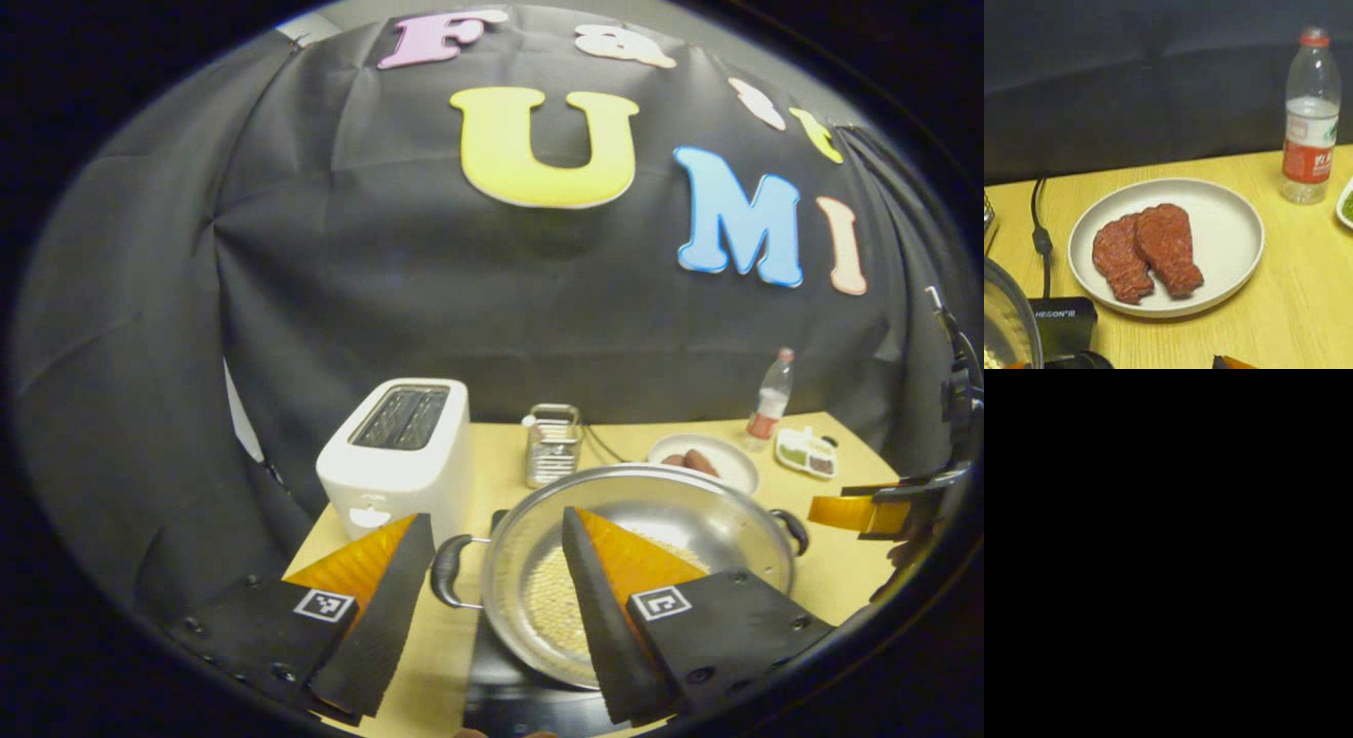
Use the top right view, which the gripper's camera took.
**Estimate the distance from the camera to the spot at pixel (1018, 239). Roughly is fine. Tell me briefly.**
That's 0.47 meters.

**Is it the case that the spot at pixel (1194, 324) is closer to the camera than the spot at pixel (1348, 82)?**
Yes.

**Is the plate at pixel (1231, 216) nearer to the point the photo was taken from than the spot at pixel (1093, 319)?**
No.

**Need depth of the spot at pixel (1305, 149) from the camera. Roughly is fine. Tell me briefly.**
Approximately 0.43 meters.

**How far into the scene is the spot at pixel (1076, 0), counting from the camera? Roughly is fine. Tell me briefly.**
Approximately 0.44 meters.

